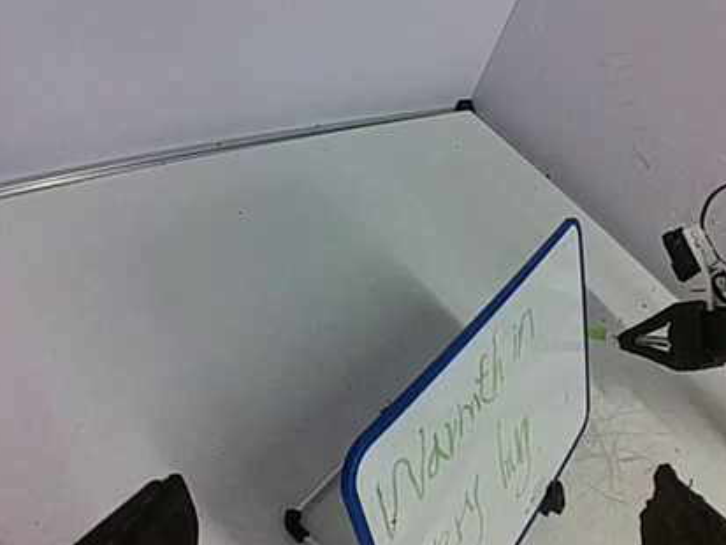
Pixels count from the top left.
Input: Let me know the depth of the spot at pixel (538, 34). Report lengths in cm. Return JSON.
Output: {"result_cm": 83.4}
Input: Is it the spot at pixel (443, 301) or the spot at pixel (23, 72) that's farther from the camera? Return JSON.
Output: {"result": "spot at pixel (443, 301)"}
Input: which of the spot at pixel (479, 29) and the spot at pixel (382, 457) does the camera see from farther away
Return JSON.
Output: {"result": "spot at pixel (479, 29)"}
